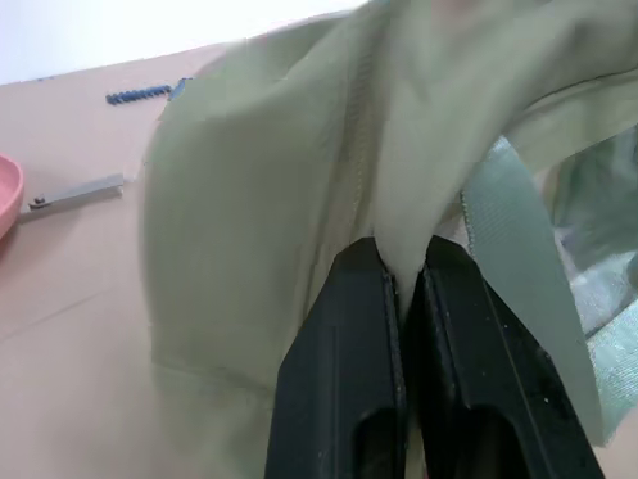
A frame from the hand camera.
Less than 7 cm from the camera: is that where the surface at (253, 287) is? nope
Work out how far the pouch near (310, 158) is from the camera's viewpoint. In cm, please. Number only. 10.2
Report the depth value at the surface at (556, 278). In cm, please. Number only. 10.3
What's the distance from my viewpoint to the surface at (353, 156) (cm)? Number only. 10.2
